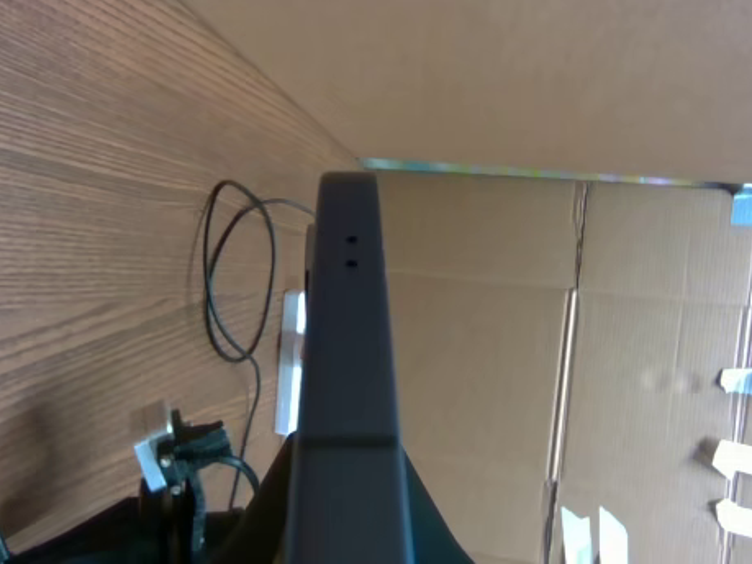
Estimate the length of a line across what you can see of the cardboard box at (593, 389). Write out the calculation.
Real size: about 65.8 cm
Endpoints: (588, 516), (603, 183)
Size in the image = sqrt((603 - 588)^2 + (516 - 183)^2) = 333 px
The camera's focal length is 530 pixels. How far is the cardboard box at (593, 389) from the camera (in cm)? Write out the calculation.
Distance = focal length * real size / size in the image = 530 * 65.8 / 333 = 104.7 cm
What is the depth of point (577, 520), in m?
1.050
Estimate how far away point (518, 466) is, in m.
1.077
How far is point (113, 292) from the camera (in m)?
0.407
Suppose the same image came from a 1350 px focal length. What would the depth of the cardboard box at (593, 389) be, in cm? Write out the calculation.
Distance = focal length * real size / size in the image = 1350 * 65.8 / 333 = 266.8 cm
